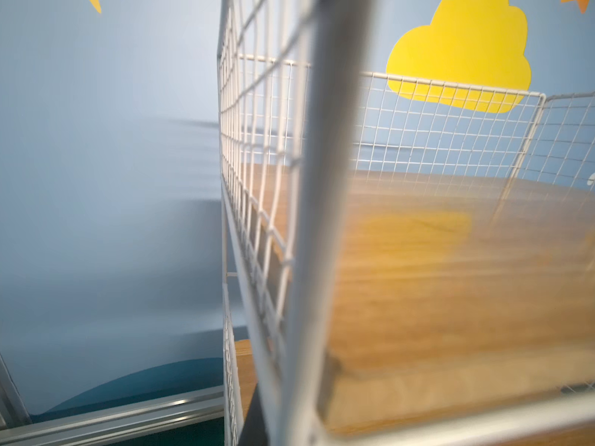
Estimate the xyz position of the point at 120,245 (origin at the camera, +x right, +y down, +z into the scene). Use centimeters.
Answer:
(-20.7, 2.5, 26.9)

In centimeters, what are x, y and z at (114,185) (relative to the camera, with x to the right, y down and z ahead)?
(-19.6, -3.7, 25.1)

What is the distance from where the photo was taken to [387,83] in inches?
12.37

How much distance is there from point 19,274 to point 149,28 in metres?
0.271

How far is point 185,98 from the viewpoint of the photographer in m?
0.257

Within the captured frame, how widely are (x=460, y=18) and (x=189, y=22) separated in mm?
297

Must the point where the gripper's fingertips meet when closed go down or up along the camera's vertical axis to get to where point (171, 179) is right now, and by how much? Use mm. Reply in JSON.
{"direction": "up", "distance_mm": 104}

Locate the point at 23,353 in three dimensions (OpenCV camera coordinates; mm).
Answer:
(-336, 147, 256)

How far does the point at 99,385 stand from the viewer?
0.306 m

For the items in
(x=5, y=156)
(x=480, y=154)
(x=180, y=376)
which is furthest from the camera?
(x=480, y=154)

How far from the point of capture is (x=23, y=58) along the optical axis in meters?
0.202

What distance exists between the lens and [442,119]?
1.211 feet

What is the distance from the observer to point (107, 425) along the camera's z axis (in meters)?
0.277

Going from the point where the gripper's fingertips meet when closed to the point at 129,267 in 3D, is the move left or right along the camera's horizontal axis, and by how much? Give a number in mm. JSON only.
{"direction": "left", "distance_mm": 193}

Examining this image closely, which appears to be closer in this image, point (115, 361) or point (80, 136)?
point (80, 136)

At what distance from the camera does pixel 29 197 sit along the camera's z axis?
0.225 metres

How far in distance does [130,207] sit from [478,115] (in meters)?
0.464

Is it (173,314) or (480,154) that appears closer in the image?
(173,314)

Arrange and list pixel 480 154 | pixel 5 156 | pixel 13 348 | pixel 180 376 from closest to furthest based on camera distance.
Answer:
pixel 5 156 < pixel 13 348 < pixel 180 376 < pixel 480 154

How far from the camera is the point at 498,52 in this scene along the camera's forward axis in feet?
1.204

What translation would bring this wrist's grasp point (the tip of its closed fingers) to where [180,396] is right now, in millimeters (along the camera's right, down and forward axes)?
(-161, 179, 243)

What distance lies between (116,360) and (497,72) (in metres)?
0.624

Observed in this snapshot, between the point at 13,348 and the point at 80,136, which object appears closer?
the point at 80,136

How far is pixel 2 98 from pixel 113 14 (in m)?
0.118

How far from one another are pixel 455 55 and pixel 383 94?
4.01 inches

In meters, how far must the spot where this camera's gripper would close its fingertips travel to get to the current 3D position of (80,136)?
0.282

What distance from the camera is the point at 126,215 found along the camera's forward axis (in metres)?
0.263
